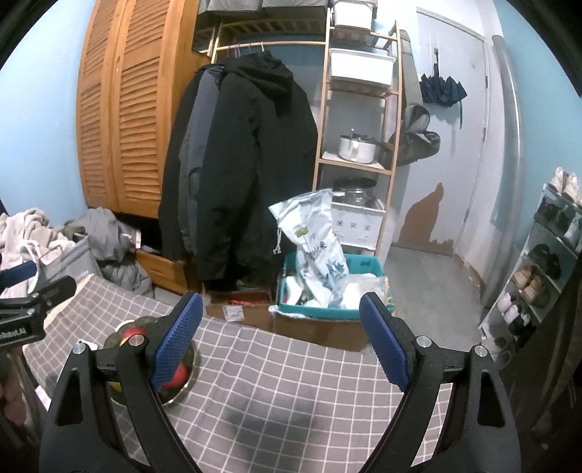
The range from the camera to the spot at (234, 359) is 0.41 m.
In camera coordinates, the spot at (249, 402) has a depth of 0.33 m.
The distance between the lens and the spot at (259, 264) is 0.78 m.
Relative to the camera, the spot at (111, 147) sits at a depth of 0.74 m.
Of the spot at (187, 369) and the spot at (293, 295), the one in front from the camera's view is the spot at (187, 369).
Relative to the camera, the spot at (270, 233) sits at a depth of 0.71 m.
